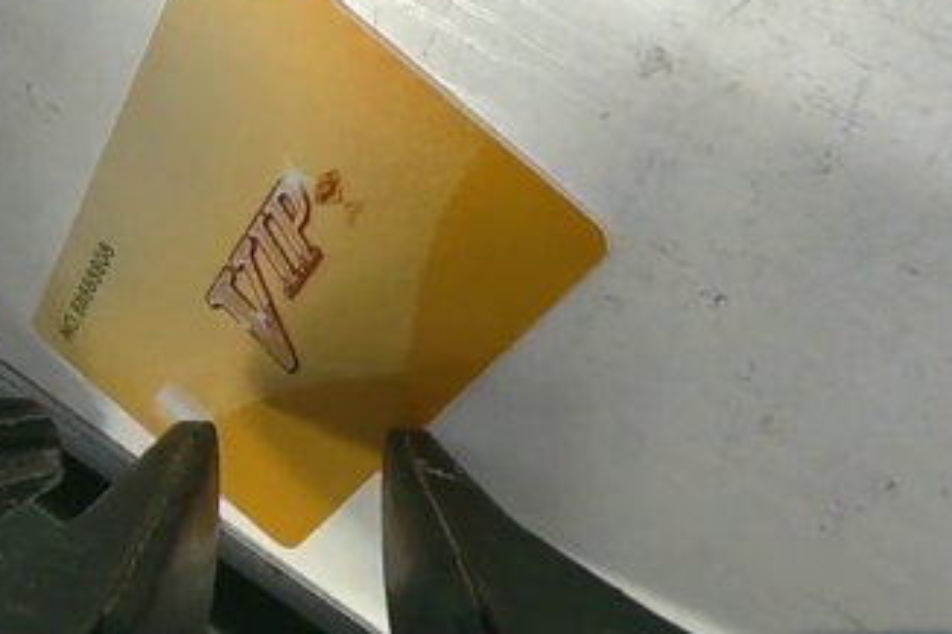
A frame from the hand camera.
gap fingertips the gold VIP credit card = 0.028 metres
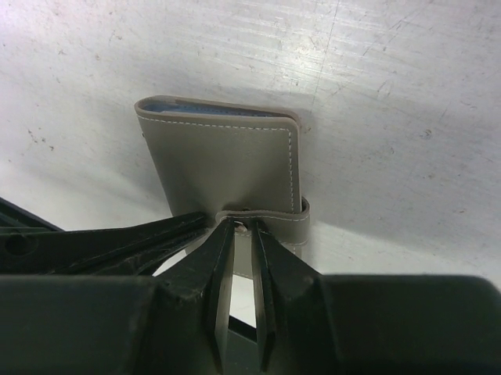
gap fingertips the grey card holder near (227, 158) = 0.037 metres
